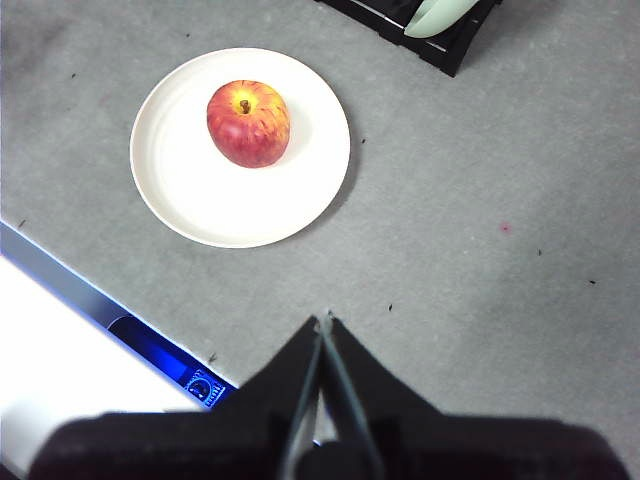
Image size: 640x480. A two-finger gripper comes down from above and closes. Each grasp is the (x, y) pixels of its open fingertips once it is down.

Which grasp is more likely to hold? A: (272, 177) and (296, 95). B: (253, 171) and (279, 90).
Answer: B

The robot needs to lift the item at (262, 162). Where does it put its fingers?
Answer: [[200, 141], [299, 114]]

